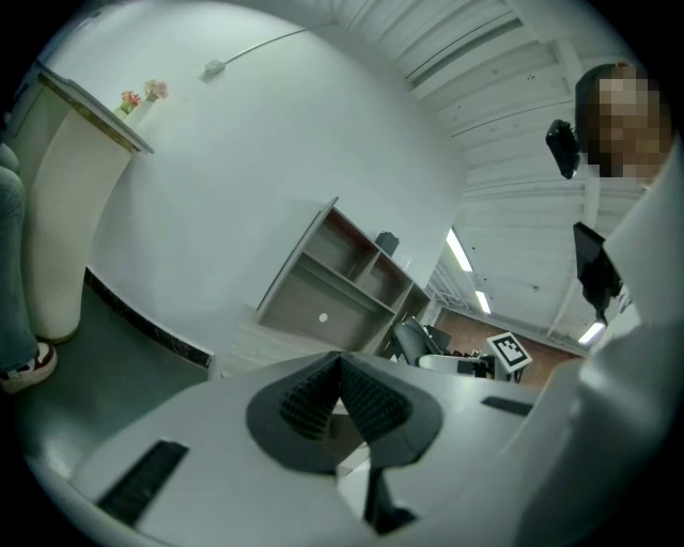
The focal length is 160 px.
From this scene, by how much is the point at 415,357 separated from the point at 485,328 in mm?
6291

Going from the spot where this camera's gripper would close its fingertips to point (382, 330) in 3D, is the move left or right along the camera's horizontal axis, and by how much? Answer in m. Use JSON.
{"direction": "right", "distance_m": 0.225}

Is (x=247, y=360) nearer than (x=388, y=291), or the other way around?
(x=247, y=360)

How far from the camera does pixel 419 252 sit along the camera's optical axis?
43.37 inches

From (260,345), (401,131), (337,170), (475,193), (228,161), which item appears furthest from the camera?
(475,193)

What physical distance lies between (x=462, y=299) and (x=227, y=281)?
18.647ft

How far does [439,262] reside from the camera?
3586mm

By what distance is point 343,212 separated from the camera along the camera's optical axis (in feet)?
2.67

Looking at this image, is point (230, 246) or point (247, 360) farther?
point (230, 246)

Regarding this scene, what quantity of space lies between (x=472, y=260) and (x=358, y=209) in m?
3.26

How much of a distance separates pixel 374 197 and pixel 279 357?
3.007 ft

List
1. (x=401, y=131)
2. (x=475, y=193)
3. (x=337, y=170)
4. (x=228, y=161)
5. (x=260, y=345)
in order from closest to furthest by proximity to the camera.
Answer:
1. (x=260, y=345)
2. (x=228, y=161)
3. (x=337, y=170)
4. (x=401, y=131)
5. (x=475, y=193)

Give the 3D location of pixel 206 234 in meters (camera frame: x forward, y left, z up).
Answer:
(0.566, 0.580, 0.168)

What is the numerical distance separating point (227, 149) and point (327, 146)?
0.50 meters

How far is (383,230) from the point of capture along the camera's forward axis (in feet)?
3.07

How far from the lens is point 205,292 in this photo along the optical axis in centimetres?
59.5

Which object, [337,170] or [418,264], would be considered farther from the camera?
[418,264]

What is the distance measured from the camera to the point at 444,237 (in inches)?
47.87

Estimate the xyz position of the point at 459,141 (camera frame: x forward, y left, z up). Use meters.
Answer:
(1.186, -1.239, 1.394)

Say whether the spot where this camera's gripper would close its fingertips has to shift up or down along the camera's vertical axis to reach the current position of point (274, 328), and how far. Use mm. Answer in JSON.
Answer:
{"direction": "down", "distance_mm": 180}

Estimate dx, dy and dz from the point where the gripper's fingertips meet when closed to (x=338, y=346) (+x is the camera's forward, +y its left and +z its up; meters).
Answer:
(0.796, 0.027, -0.383)

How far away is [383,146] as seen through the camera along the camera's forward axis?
857mm

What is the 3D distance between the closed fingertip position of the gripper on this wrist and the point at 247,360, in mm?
387

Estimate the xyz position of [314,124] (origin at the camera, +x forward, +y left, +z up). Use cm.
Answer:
(67.1, 14.2, 79.5)

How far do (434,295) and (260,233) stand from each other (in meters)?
5.63

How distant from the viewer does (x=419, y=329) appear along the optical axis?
263 millimetres

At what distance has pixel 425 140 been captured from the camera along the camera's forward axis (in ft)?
3.32
